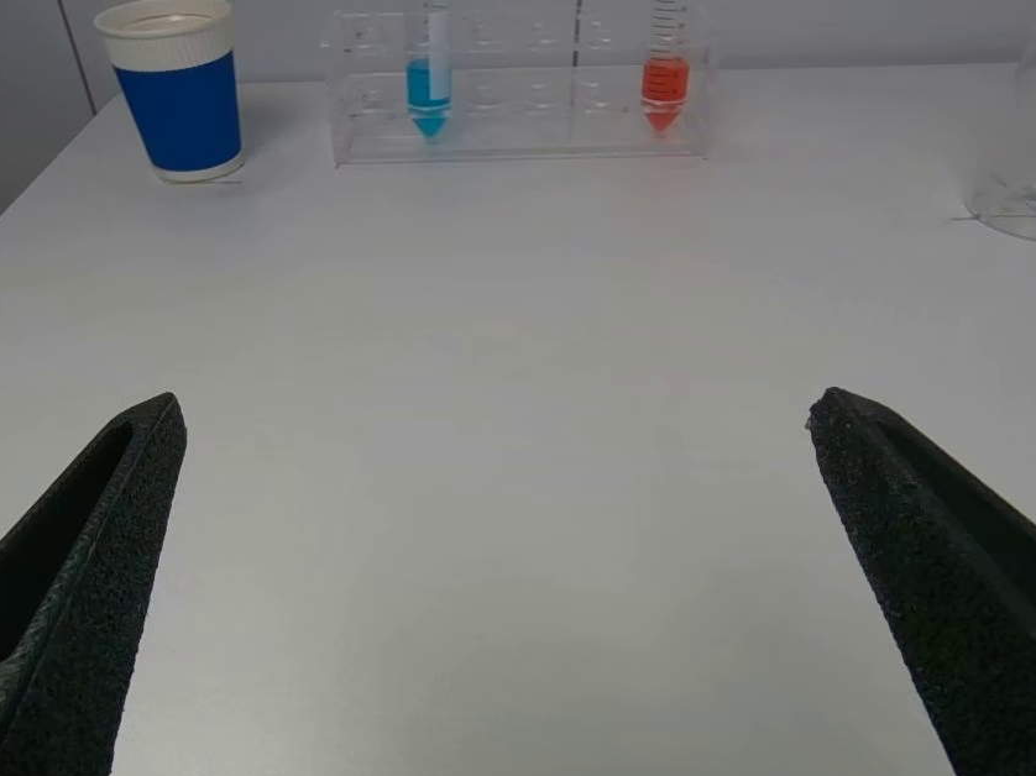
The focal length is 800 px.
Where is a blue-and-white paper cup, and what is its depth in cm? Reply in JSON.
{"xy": [191, 94], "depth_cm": 46.3}
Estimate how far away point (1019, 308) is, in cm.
37.1
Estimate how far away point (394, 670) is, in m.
0.239
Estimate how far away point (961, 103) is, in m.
0.572
